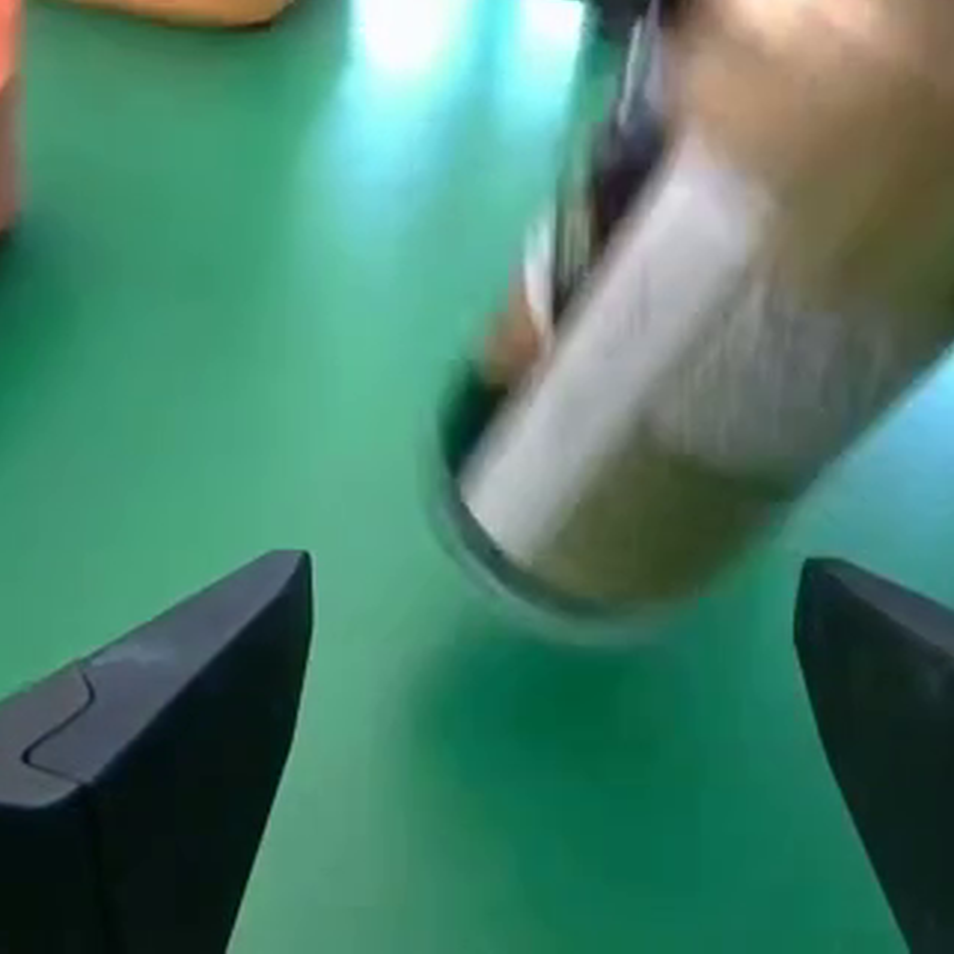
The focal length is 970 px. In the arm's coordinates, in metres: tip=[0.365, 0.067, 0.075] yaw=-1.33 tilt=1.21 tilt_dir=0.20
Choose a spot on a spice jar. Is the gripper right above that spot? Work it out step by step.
Spice jar: pixel (729, 331)
Where the gripper would land: (477, 911)
Error right in the image ~ 0.016 m
Error up in the image ~ 0.018 m
Image right, in the arm's axes = (cos(yaw), sin(yaw)) = (cos(-1.33), sin(-1.33)) = (0.238, -0.971)
Image up, in the arm's axes = (-sin(yaw), cos(yaw)) = (0.971, 0.238)
Move = error right * image right + error up * image up = 0.016 * (0.238, -0.971) + 0.018 * (0.971, 0.238) = (0.021, -0.011) m
New position = tip + move = (0.365, 0.067) + (0.021, -0.011) = (0.386, 0.056) m
Length of the move = sqrt(0.021**2 + (-0.011)**2) = 0.024 m
Lined up (within 0.02 m)? 0.024 >= 0.02, so no
